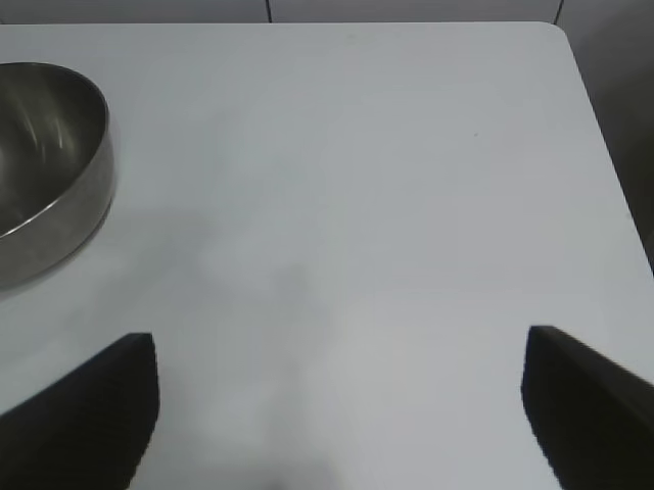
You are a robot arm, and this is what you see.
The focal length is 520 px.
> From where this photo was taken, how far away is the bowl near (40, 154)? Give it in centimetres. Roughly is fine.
The estimated depth of the bowl near (40, 154) from the camera is 48 cm.
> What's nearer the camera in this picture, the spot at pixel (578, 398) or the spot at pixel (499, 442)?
The nearer to the camera, of the spot at pixel (578, 398) and the spot at pixel (499, 442), is the spot at pixel (578, 398).
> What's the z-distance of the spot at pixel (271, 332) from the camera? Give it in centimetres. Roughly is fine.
The distance from the camera to the spot at pixel (271, 332) comes out to 37 cm.
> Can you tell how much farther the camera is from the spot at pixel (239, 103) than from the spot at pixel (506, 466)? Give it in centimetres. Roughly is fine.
The distance from the camera to the spot at pixel (239, 103) exceeds that to the spot at pixel (506, 466) by 24 cm.
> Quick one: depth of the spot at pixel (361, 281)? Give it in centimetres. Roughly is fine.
Looking through the camera, the spot at pixel (361, 281) is about 40 cm away.
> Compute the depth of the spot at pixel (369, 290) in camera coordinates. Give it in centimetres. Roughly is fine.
The distance from the camera to the spot at pixel (369, 290) comes out to 40 cm.
